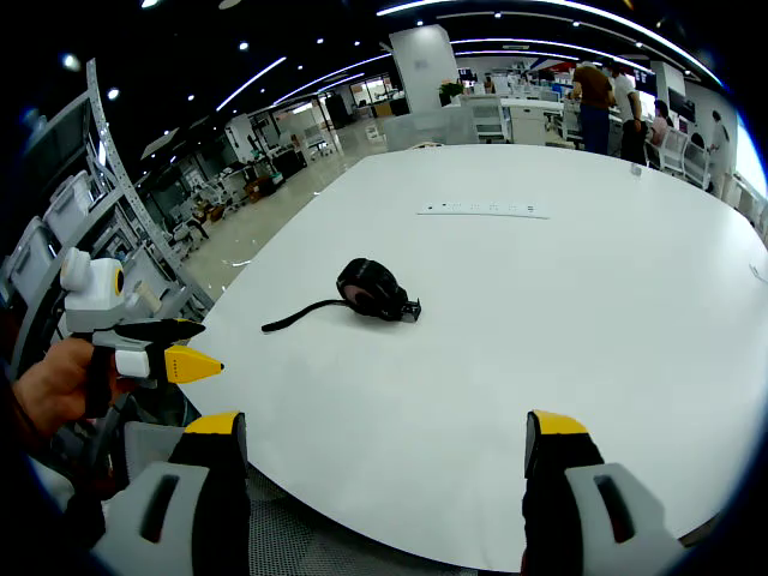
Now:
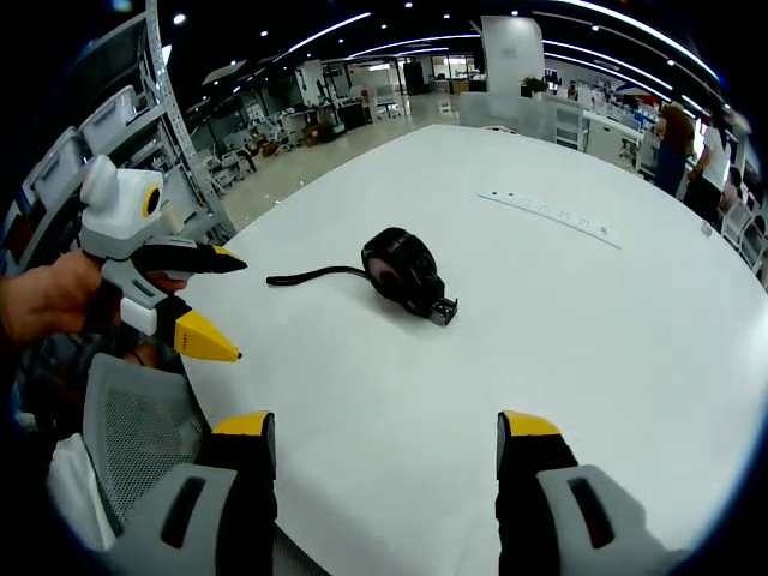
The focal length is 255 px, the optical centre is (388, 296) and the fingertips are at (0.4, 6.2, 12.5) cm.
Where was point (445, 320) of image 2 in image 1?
[414, 317]
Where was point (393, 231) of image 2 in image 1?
[356, 261]
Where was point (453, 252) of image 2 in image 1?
[407, 266]
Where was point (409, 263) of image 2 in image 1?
[375, 281]
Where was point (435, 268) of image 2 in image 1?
[394, 280]
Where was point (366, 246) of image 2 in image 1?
[339, 278]
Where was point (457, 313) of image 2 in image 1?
[422, 309]
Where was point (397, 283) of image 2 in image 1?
[370, 300]
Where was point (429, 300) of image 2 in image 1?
[397, 306]
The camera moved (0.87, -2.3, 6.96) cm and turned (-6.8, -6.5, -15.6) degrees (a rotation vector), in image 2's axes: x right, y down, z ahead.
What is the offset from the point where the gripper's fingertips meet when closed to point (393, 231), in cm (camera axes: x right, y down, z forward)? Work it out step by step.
In image 1: (356, 261)
Lens distortion: small
Without the rotation = (356, 261) rotated by (6.8, 6.5, 15.6) degrees = (399, 227)
Shift in x = 399 - 393 = 6 px, too small to triangulate
Depth by eye ~ 26.2 cm
Right of the camera ~ 0.5 cm
Down from the camera ~ -6.9 cm
From the fingertips = (right, down, depth) - fingertips = (0.5, -6.9, 26.2) - (0.4, 6.2, 12.5) = (0.1, -13.1, 13.7) cm
Between the fingers? no
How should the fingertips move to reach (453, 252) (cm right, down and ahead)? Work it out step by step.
In image 1: (407, 266)
Lens distortion: small
Without the rotation = (407, 266) rotated by (6.8, 6.5, 15.6) degrees = (449, 245)
Shift in y = 245 - 252 = -7 px, too small to triangulate
Depth by eye ~ 34.7 cm
Right of the camera ~ 9.1 cm
Down from the camera ~ -6.1 cm
From the fingertips = (right, down, depth) - fingertips = (9.1, -6.1, 34.7) - (0.4, 6.2, 12.5) = (8.7, -12.3, 22.2) cm
Between the fingers? no
